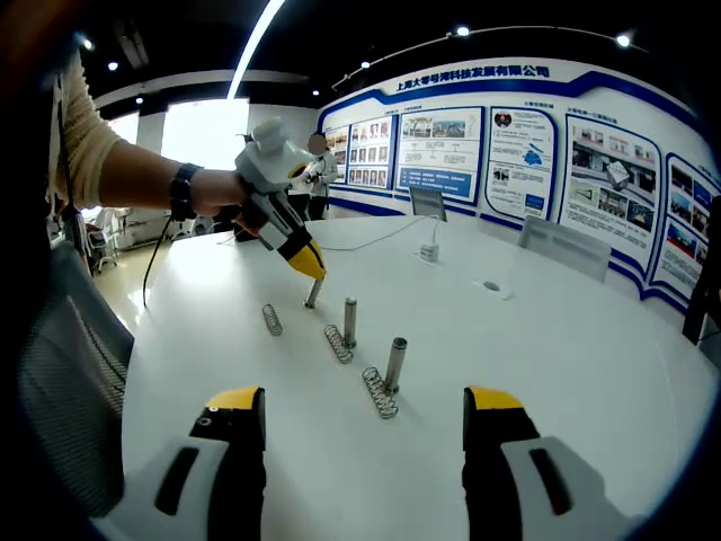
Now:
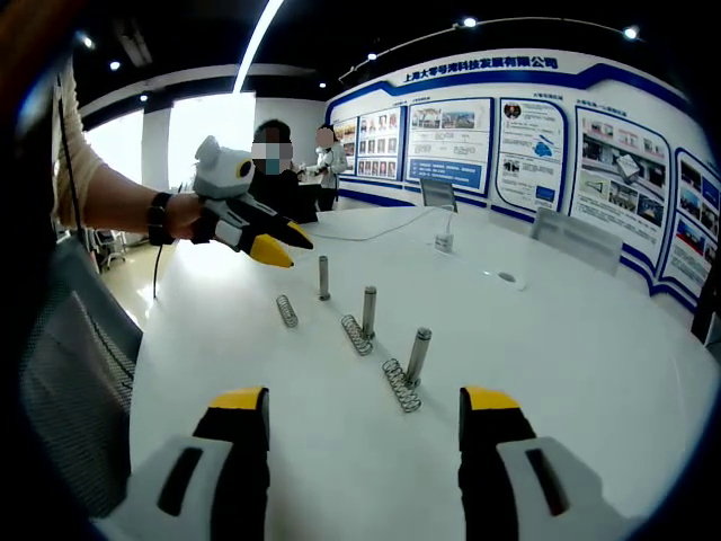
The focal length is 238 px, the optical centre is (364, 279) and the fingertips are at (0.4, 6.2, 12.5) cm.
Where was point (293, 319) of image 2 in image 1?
[278, 328]
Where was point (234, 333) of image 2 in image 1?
[222, 339]
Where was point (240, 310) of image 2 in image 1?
[227, 317]
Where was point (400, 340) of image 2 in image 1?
[380, 349]
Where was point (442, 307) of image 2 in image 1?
[425, 315]
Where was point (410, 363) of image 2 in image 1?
[388, 371]
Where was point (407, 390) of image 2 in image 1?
[385, 397]
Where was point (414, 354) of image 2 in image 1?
[391, 363]
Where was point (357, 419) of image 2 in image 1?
[337, 424]
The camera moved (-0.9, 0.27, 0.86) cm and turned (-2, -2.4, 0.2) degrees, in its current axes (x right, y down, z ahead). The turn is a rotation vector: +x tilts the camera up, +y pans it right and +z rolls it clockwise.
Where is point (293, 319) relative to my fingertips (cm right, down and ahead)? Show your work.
In image 1: (278, 328)
Lens distortion: small
With the camera's turn undone = (278, 328) rotated by (2, 2.4, -0.2) degrees = (290, 319)
Disparity in x = 290 - 293 = -3 px, too small to triangulate
Depth by eye ~ 25.5 cm
Right of the camera ~ -8.0 cm
Down from the camera ~ 4.5 cm
From the fingertips = (right, down, depth) - fingertips = (-8.0, 4.5, 25.5) - (0.4, 6.2, 12.5) = (-8.4, -1.7, 13.0) cm
If I closed now, would that point be between the fingertips? no
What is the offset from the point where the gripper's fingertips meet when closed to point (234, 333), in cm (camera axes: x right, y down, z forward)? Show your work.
In image 1: (222, 339)
Lens distortion: too large to triangulate
Depth by eye ~ 23.5 cm
Right of the camera ~ -14.6 cm
Down from the camera ~ 6.1 cm
From the fingertips = (right, down, depth) - fingertips = (-14.6, 6.1, 23.5) - (0.4, 6.2, 12.5) = (-15.0, -0.1, 11.0) cm
If I closed now, would that point be between the fingertips? no
